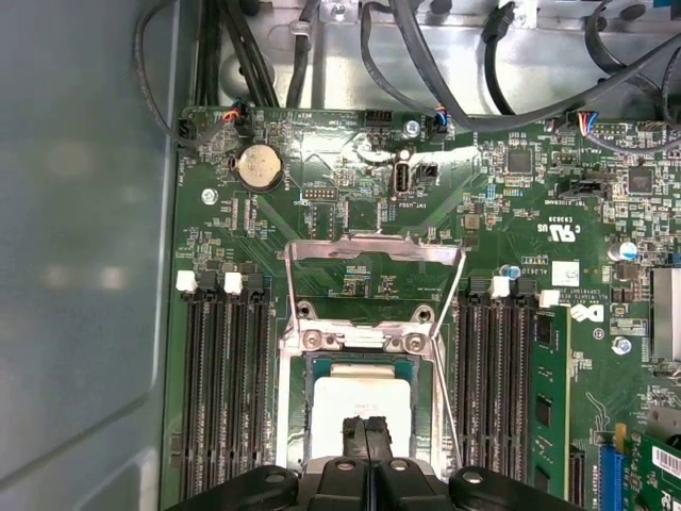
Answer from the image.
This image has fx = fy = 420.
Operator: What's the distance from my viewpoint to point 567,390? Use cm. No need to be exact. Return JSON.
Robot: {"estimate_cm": 16}
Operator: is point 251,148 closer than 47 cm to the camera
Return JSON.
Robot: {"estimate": true}
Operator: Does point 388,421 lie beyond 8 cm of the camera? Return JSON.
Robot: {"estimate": true}
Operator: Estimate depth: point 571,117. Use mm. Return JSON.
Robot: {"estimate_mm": 188}
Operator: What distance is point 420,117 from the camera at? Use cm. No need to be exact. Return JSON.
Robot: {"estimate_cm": 20}
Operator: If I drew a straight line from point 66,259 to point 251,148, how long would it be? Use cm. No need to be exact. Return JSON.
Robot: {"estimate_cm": 9}
